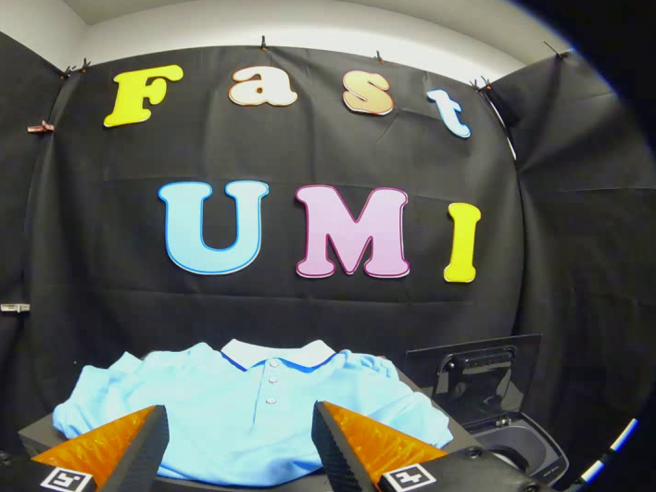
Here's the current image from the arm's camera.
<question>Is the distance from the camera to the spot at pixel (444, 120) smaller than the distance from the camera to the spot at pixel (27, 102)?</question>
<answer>no</answer>
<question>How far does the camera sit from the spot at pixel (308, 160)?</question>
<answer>It's about 35.8 in away.</answer>
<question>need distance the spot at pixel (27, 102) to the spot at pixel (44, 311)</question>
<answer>34.5 in or so.</answer>
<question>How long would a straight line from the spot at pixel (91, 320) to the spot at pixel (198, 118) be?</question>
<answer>Somewhere around 33.5 in.</answer>
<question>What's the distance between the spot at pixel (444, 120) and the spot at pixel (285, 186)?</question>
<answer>I get 29.9 in.</answer>
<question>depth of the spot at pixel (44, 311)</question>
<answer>Around 22.9 in.</answer>
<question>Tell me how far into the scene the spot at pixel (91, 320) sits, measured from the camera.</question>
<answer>27.6 in, roughly.</answer>
